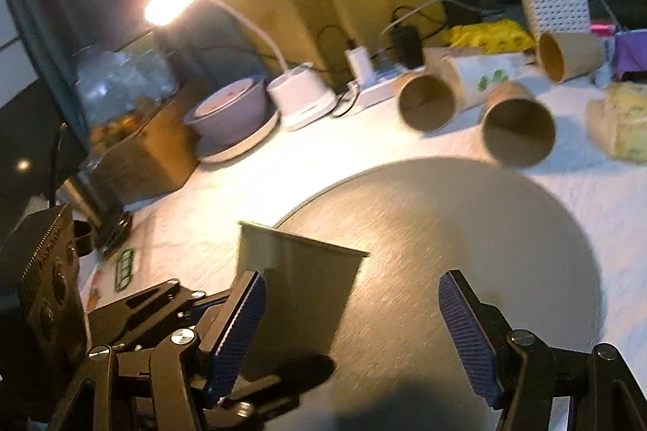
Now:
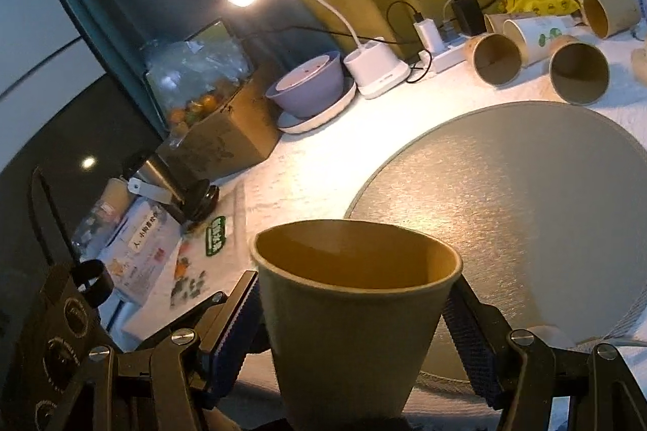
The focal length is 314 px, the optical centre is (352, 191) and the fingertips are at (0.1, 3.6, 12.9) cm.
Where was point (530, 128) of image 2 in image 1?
[453, 191]
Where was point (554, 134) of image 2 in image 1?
[480, 202]
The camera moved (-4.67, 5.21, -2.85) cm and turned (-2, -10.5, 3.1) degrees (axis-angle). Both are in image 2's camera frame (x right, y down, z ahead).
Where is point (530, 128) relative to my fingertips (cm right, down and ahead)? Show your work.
In image 1: (453, 191)
Lens distortion: too large to triangulate
Estimated depth ≈ 28.5 cm
Right of the camera ≈ 18.7 cm
Down from the camera ≈ -6.6 cm
Offset = (right, down, depth) - fingertips = (18.7, -6.6, 28.5) - (0.1, 3.6, 12.9) = (18.6, -10.2, 15.6) cm
Between the fingers? no
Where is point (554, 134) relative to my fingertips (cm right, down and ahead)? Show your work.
In image 1: (480, 202)
Lens distortion: too large to triangulate
Estimated depth ≈ 26.1 cm
Right of the camera ≈ 20.1 cm
Down from the camera ≈ -5.7 cm
Offset = (right, down, depth) - fingertips = (20.1, -5.7, 26.1) - (0.1, 3.6, 12.9) = (20.0, -9.3, 13.2) cm
Between the fingers? no
